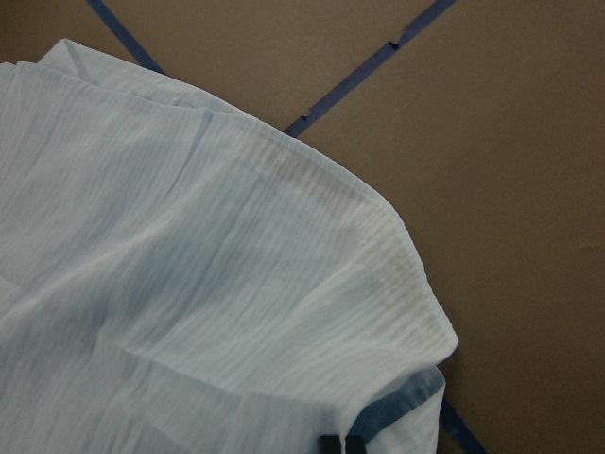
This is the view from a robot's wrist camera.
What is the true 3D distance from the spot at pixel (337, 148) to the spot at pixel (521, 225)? ~109 mm
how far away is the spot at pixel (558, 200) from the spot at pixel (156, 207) ~229 mm
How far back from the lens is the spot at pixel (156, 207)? ~274 mm
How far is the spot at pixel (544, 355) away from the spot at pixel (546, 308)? ~22 mm
